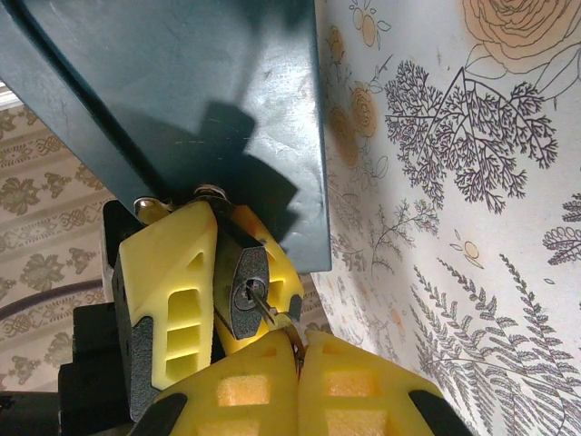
Say the depth of the thin dull metal key seen at (263, 308). Tell me briefly.
Answer:
Estimated at 0.104m.
Tell me the distance from the viewpoint to pixel (109, 136). Tell me briefly.
Answer:
It's about 0.096m away.
Next, the distance between pixel (159, 231) and the thin dull metal key seen at (263, 308). Tell me briefly.
Answer:
Around 0.044m, point to point.
Depth estimate for the small blackish padlock seen at (243, 288), please. Tell me briefly.
Answer:
0.104m, roughly.
I need the actual distance from the small blackish padlock seen at (243, 288) to pixel (116, 76), not the on-screen one. Tell me briefly.
Answer:
roughly 0.064m
Tell me the distance between pixel (397, 337) and pixel (224, 195). Tell me briefly.
Answer:
Approximately 0.200m.
Distance of pixel (159, 231) from the lens? Tell me briefly.
Answer:
Maybe 0.118m.
